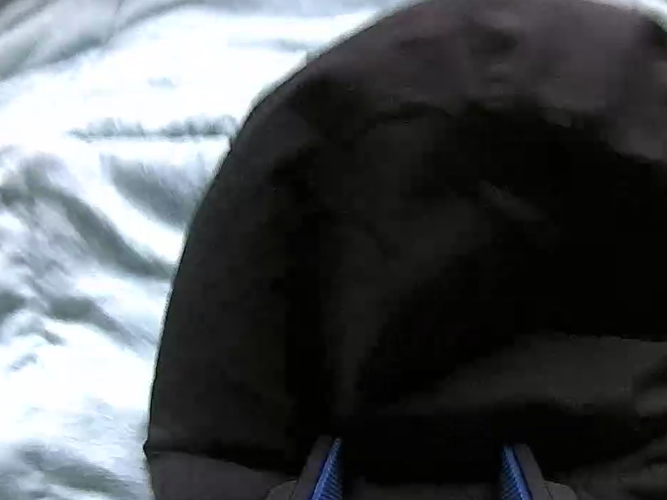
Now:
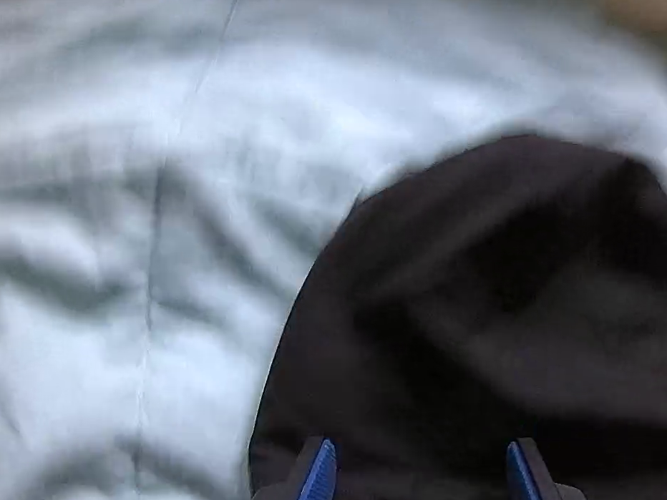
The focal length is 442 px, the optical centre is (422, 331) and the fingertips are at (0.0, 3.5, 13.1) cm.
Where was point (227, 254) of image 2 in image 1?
[100, 242]
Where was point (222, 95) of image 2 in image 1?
[99, 86]
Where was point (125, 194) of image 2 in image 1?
[3, 207]
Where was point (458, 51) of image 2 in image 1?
out of view
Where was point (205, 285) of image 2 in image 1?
[84, 281]
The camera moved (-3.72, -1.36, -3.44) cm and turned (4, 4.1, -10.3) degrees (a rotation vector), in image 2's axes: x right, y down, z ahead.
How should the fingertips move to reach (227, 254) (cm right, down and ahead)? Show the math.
Same point in image 1: (100, 242)
Lens distortion: too large to triangulate
Estimated depth ≈ 14.0 cm
Right of the camera ≈ -6.7 cm
Down from the camera ≈ -2.7 cm
Offset = (right, down, depth) - fingertips = (-6.7, -2.7, 14.0) - (0.0, 3.5, 13.1) = (-6.7, -6.2, 0.9) cm
Between the fingers? no
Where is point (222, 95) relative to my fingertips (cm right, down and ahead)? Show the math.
Same point in image 1: (99, 86)
Lens distortion: too large to triangulate
Estimated depth ≈ 16.2 cm
Right of the camera ≈ -8.9 cm
Down from the camera ≈ -10.6 cm
Offset = (right, down, depth) - fingertips = (-8.9, -10.6, 16.2) - (0.0, 3.5, 13.1) = (-8.9, -14.1, 3.1) cm
Between the fingers? no
